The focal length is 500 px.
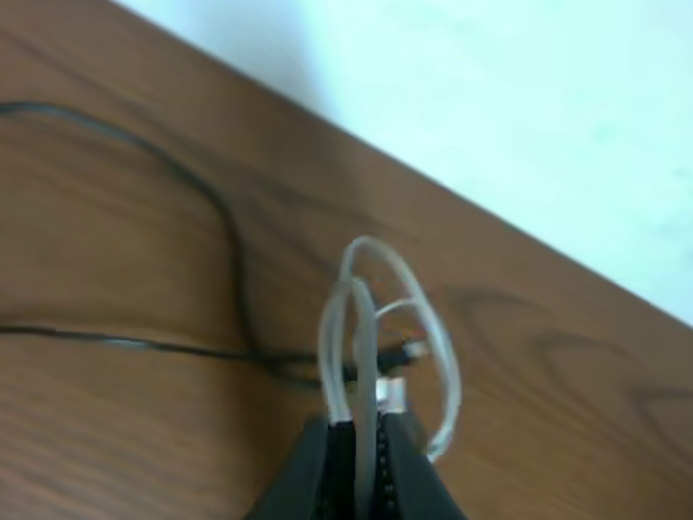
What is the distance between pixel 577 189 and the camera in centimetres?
40.3

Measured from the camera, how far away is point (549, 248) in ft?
1.559

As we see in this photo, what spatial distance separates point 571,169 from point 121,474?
14.91 inches

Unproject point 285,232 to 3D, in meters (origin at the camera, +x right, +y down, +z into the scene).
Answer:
(-0.047, -0.021, 0.390)

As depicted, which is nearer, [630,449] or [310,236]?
[310,236]

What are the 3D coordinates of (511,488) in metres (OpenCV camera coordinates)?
(0.126, 0.175, 0.380)

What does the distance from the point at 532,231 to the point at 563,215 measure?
36 millimetres

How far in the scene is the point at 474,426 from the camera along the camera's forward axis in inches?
15.23

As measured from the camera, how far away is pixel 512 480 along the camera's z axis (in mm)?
382

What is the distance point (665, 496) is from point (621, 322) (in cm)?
15.4

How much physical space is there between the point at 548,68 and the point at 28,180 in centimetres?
35.3

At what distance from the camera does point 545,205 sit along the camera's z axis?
1.417 ft

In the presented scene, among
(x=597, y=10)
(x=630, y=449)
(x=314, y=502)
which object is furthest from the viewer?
(x=630, y=449)

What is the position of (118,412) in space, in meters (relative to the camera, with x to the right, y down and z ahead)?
(-0.141, 0.094, 0.311)

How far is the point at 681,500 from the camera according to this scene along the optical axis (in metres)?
0.429

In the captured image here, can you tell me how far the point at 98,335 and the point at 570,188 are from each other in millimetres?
366

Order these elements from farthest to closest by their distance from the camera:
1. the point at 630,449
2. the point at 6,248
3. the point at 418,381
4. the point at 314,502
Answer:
the point at 630,449, the point at 418,381, the point at 6,248, the point at 314,502

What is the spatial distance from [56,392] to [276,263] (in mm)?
163

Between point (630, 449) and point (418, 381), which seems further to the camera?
point (630, 449)

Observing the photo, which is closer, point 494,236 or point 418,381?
point 418,381

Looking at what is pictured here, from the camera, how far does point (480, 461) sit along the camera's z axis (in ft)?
1.243

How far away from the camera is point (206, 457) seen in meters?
0.318

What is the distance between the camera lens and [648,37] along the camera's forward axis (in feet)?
0.936
